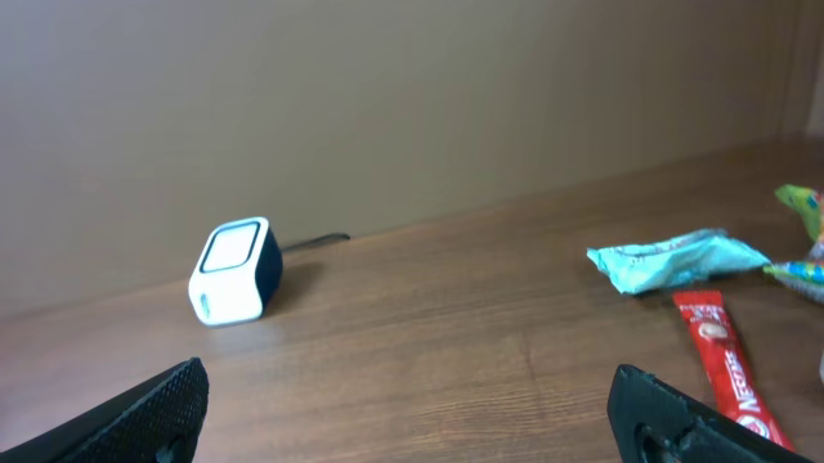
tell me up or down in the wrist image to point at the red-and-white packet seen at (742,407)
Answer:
Down.
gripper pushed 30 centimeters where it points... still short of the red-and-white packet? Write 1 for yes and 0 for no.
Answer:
0
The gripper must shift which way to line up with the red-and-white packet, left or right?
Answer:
Right.
